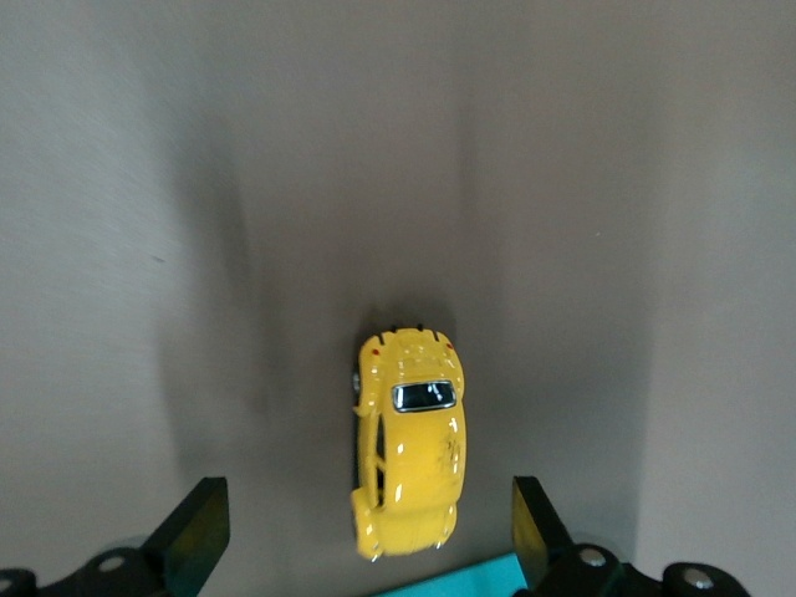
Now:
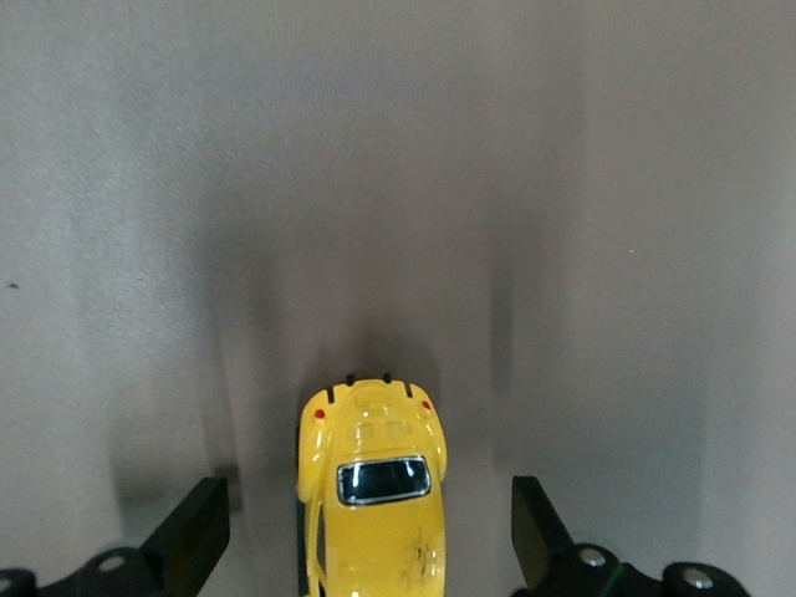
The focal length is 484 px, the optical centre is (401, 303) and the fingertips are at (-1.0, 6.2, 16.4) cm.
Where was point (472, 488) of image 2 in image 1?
[479, 412]
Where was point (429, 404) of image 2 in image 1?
[451, 346]
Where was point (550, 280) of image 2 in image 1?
[537, 255]
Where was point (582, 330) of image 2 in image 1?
[560, 293]
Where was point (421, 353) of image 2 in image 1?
[443, 310]
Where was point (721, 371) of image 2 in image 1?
[665, 325]
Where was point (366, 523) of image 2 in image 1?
[412, 424]
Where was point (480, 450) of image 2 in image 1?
[486, 382]
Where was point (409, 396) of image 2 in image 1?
[437, 340]
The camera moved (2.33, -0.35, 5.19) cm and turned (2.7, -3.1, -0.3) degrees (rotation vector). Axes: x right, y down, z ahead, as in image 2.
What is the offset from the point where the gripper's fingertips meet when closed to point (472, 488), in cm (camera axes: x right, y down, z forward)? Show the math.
Same point in image 1: (479, 412)
Lens distortion: small
Corrected for the turn = (479, 412) rotated by (-2.7, 3.1, 0.3) degrees = (507, 438)
Parallax in y = 438 − 488 = -50 px
Pixels from centre = 438 − 303 = 135 px
Depth = (focal length × move down − pixels from centre × move ahead) / parallax = (484 × (-0.35) − 135 × 5.19) / (-50) = (-169.4 − 700.65) / (-50) = -870.05 / (-50) = 17.4 cm
Right of the camera = (x − centre x) × depth / focal length = (472 − 401) × 17.4 / 484 = 2.6 cm
Down from the camera = (y − centre y) × depth / focal length = (488 − 303) × 17.4 / 484 = 6.7 cm
Offset = (right, down, depth) − fingertips = (2.6, 6.7, 17.4) − (-1.0, 6.2, 16.4) = (3.6, 0.5, 1.0) cm
Between the fingers? maybe
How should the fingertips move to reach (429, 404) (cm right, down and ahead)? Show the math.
Same point in image 1: (451, 346)
Lens distortion: small
Corrected for the turn = (451, 346) rotated by (-2.7, 3.1, 0.3) degrees = (478, 370)
Parallax in x = 478 − 429 = 49 px
Pixels from centre = 478 − 401 = 77 px
Depth = (focal length × move right − pixels from centre × move ahead) / parallax = (484 × 2.33 − 77 × 5.19) / 49 = (1127.72 − 399.63) / 49 = 728.09 / 49 = 14.9 cm
Right of the camera = (x − centre x) × depth / focal length = (429 − 401) × 14.9 / 484 = 0.9 cm
Down from the camera = (y − centre y) × depth / focal length = (404 − 303) × 14.9 / 484 = 3.1 cm
Offset = (right, down, depth) − fingertips = (0.9, 3.1, 14.9) − (-1.0, 6.2, 16.4) = (1.9, -3.1, -1.5) cm
Between the fingers? no
